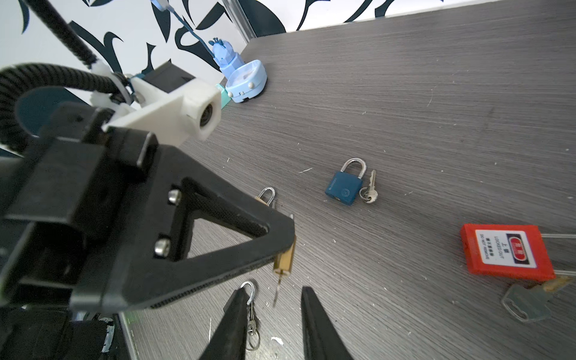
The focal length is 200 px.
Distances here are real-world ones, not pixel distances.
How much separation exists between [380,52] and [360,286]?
0.37m

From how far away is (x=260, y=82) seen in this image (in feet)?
1.52

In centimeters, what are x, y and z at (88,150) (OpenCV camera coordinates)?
(-6.5, -1.0, 7.0)

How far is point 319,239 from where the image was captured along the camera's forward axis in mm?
264

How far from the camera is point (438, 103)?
0.884ft

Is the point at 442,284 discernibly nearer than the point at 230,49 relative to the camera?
Yes

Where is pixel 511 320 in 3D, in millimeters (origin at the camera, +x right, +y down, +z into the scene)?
(190, 104, 162)

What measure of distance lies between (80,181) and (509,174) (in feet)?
1.08

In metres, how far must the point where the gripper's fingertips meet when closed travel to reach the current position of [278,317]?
0.18

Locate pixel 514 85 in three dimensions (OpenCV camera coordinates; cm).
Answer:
(28.1, -10.6, 23.6)

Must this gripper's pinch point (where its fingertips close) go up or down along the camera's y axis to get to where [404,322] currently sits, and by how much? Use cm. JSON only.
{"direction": "down", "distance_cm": 7.5}

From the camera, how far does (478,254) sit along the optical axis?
0.17 meters

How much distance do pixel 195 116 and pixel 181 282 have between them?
0.10 meters

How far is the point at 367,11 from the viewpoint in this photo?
44.2 centimetres

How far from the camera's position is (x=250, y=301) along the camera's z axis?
0.27 meters

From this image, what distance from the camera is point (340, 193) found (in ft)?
0.86

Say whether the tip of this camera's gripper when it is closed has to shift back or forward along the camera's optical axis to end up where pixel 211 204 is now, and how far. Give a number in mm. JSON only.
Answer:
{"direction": "forward", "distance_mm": 18}

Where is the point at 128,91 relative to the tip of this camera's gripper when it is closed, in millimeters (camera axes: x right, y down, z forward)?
(-102, -110, 48)

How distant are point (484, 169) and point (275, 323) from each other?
0.28 m

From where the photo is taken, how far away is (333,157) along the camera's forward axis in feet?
1.02

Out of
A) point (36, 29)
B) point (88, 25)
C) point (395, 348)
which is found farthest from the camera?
point (88, 25)

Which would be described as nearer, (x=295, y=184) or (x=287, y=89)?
(x=295, y=184)

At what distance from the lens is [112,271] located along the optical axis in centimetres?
7.1

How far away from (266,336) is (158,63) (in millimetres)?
656

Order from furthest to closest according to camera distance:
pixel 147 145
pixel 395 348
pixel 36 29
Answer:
1. pixel 36 29
2. pixel 395 348
3. pixel 147 145

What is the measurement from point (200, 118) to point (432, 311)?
254 mm
